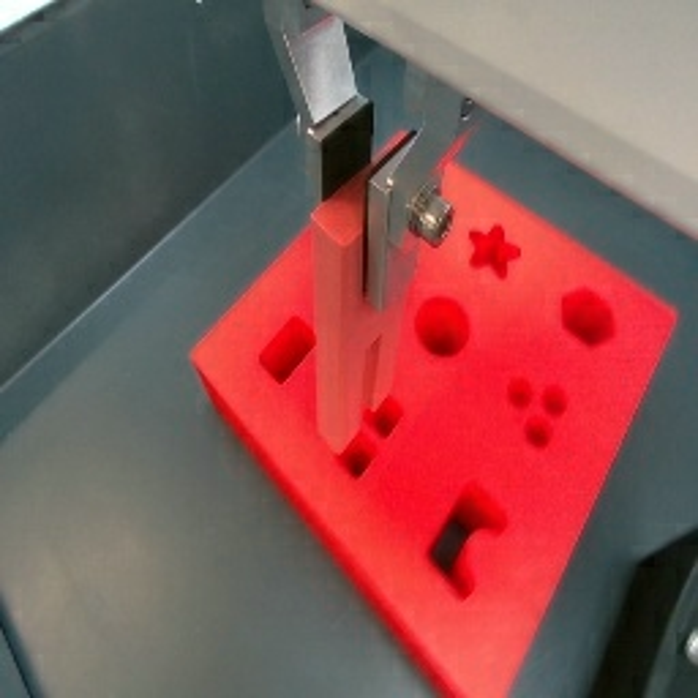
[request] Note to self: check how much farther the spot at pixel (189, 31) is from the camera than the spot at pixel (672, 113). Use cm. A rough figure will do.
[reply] The spot at pixel (189, 31) is farther by 30 centimetres.
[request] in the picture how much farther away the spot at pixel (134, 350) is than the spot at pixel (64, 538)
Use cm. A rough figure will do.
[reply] Looks like 6 centimetres.
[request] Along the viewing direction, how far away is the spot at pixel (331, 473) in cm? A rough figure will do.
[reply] Maybe 24 centimetres.
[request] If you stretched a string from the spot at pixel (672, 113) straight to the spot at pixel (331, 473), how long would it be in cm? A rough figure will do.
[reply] Looks like 20 centimetres.
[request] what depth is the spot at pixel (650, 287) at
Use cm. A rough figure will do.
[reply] About 34 centimetres from the camera.
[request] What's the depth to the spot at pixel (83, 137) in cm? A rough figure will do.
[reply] The spot at pixel (83, 137) sits about 32 centimetres away.
